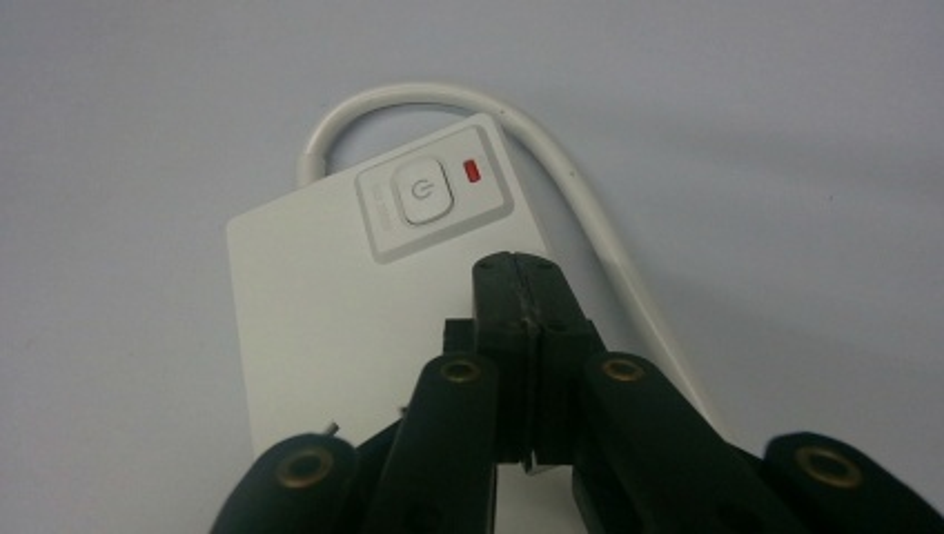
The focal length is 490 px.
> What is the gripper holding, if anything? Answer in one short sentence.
The gripper's jaws are closed and it isn't holding anything.
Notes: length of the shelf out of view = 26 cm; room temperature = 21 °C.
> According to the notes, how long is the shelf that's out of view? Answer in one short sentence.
The shelf is 26 cm long.
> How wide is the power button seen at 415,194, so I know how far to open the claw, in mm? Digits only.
13
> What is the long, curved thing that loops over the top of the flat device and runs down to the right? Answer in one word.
Cable
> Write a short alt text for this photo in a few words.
Black gripper above a white switch device
